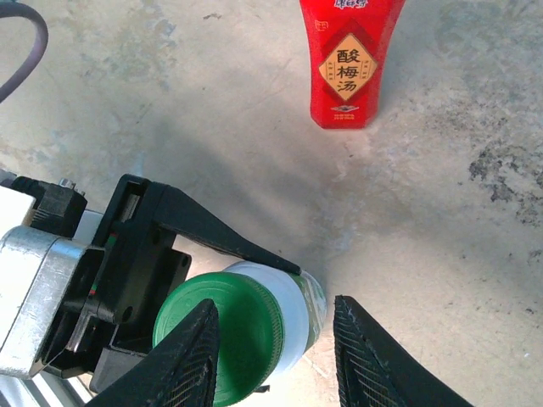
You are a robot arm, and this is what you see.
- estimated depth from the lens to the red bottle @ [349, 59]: 223 millimeters
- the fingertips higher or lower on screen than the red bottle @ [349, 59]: lower
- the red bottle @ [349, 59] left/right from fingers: 49 millimeters to the right
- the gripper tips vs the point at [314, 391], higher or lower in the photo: higher
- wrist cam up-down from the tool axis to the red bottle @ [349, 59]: 54 millimeters up
